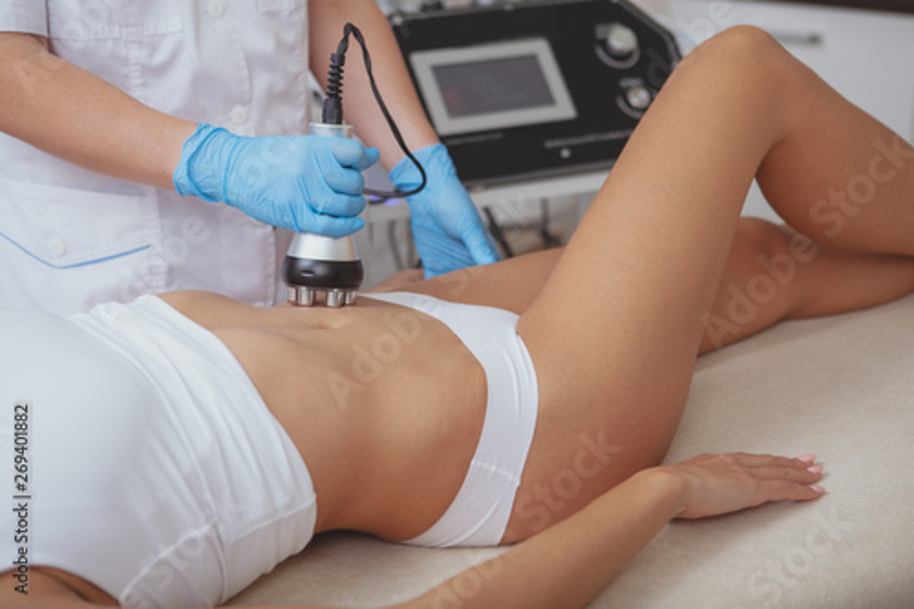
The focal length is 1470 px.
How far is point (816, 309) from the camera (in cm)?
169.2
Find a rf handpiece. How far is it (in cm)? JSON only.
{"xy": [324, 256], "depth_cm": 134.5}
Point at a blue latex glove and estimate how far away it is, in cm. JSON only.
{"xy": [280, 178], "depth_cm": 136.0}
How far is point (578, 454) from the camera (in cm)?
133.8
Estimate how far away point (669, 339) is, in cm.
136.5
